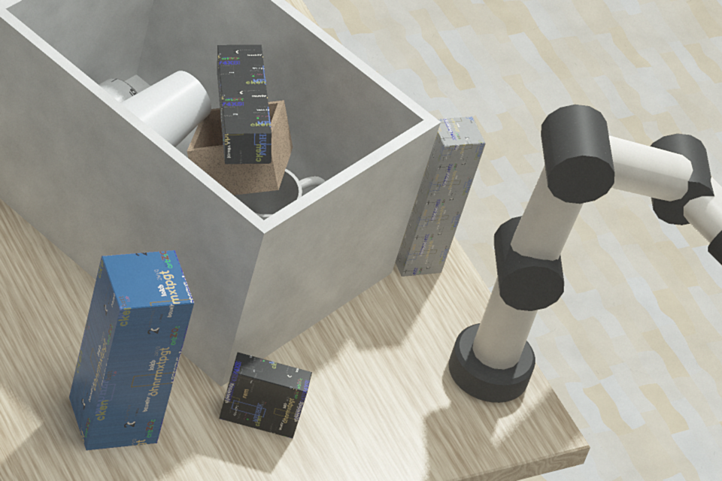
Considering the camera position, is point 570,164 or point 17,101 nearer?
point 570,164

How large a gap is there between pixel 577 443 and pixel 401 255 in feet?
0.912

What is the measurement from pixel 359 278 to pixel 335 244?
11.2 cm

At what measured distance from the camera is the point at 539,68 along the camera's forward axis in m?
4.794

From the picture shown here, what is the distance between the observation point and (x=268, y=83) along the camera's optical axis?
3.224 metres

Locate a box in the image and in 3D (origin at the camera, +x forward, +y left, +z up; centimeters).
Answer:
(265,395), at (301.7, 9.2, -15.0)

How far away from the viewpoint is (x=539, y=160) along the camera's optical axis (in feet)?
15.249

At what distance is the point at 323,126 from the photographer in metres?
3.195

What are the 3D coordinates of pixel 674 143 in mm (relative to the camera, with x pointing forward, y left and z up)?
(3193, -321, 100)

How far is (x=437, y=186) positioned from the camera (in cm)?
315.2

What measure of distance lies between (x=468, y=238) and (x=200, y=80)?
1256mm

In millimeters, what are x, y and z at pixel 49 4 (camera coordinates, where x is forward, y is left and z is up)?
(3128, 313, 237)

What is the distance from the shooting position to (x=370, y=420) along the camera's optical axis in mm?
3093

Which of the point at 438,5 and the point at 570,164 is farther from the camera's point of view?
the point at 438,5

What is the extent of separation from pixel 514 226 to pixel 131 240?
37.7 centimetres

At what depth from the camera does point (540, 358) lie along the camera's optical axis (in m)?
4.360

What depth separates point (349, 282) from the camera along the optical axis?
3169 mm

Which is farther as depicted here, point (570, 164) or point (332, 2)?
point (332, 2)
